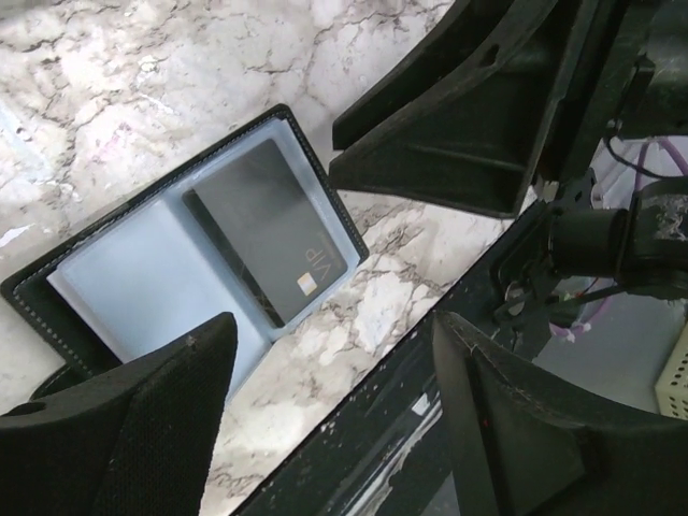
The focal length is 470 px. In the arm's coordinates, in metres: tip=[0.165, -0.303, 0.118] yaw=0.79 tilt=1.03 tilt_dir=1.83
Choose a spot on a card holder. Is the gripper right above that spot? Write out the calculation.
Card holder: at (31, 295)
Where the gripper would land: (209, 295)
Gap right in the image ≈ -0.071 m
Gap up in the image ≈ 0.006 m
Image right, in the arm's axes = (cos(yaw), sin(yaw)) = (cos(0.79), sin(0.79)) = (0.704, 0.710)
Image up, in the arm's axes = (-sin(yaw), cos(yaw)) = (-0.710, 0.704)
Move = gap right · image right + gap up · image up = -0.071 · (0.704, 0.710) + 0.006 · (-0.710, 0.704) = (-0.054, -0.046) m
New position = tip + move = (0.165, -0.303) + (-0.054, -0.046) = (0.111, -0.349) m
Length of the move = √((-0.054)² + (-0.046)²) = 0.071 m
Lined up (within 0.02 m)? 0.071 ≥ 0.02, so no
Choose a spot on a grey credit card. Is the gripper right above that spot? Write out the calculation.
Grey credit card: at (249, 203)
Where the gripper would land: (209, 295)
Gap right in the image ≈ 0.020 m
Gap up in the image ≈ 0.045 m
Image right, in the arm's axes = (cos(yaw), sin(yaw)) = (cos(0.79), sin(0.79)) = (0.704, 0.710)
Image up, in the arm's axes = (-sin(yaw), cos(yaw)) = (-0.710, 0.704)
Move = gap right · image right + gap up · image up = 0.020 · (0.704, 0.710) + 0.045 · (-0.710, 0.704) = (-0.018, 0.046) m
New position = tip + move = (0.165, -0.303) + (-0.018, 0.046) = (0.147, -0.257) m
Length of the move = √((-0.018)² + 0.046²) = 0.049 m
Lined up (within 0.02 m)? 0.049 ≥ 0.02, so no
